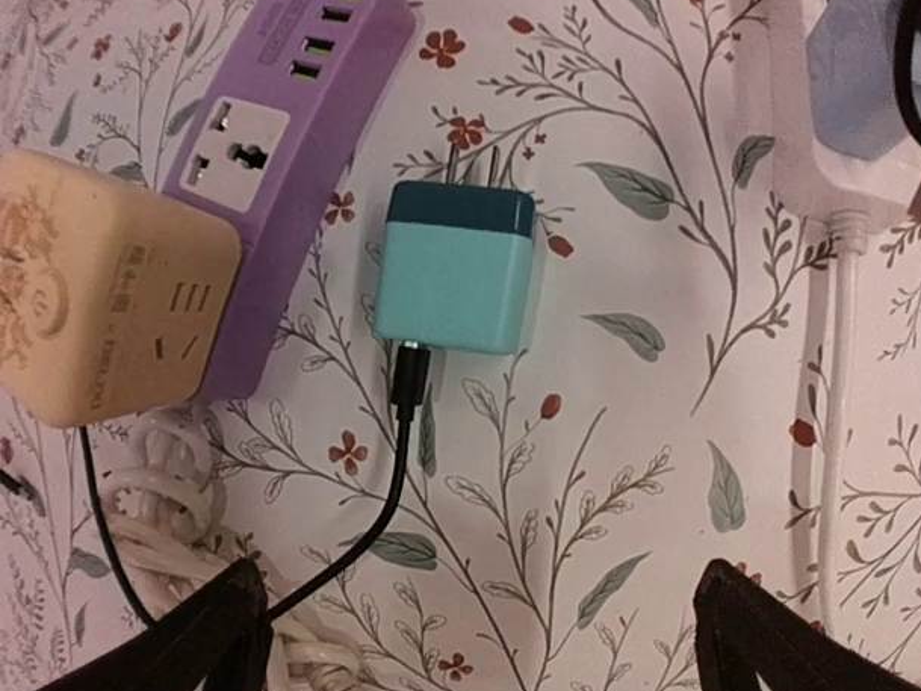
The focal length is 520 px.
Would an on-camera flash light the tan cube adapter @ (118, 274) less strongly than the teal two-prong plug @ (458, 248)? no
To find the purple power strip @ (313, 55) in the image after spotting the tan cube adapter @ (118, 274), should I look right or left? right
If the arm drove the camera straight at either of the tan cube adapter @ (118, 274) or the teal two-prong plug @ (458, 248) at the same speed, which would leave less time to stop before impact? the tan cube adapter
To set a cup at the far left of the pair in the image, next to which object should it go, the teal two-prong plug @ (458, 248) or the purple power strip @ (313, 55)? the purple power strip
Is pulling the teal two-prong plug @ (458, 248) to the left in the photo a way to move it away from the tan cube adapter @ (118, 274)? no
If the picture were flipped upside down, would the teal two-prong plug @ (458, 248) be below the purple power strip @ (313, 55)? no
